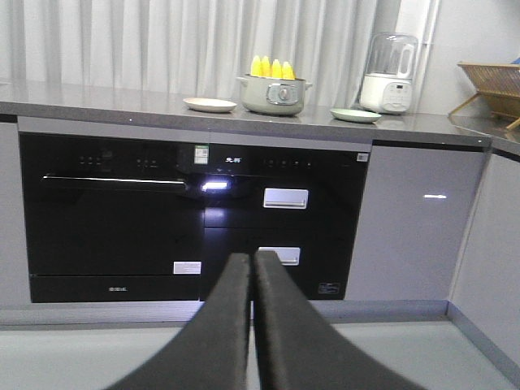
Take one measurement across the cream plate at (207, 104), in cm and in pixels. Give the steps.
Real size ≈ 18.1 cm
Endpoints: (184, 103), (235, 107)
Size in pixels = √((235 − 184)² + (107 − 103)²) = 51 px
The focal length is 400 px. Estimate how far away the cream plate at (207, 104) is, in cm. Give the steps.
Depth = focal length × real size ÷ size in pixels = 400 × 18.1 ÷ 51 = 142.0 cm
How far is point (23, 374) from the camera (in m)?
1.260
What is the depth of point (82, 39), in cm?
177.7
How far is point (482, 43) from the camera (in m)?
2.076
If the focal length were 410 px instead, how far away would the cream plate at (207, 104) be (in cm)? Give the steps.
Depth = focal length × real size ÷ size in pixels = 410 × 18.1 ÷ 51 = 145.5 cm
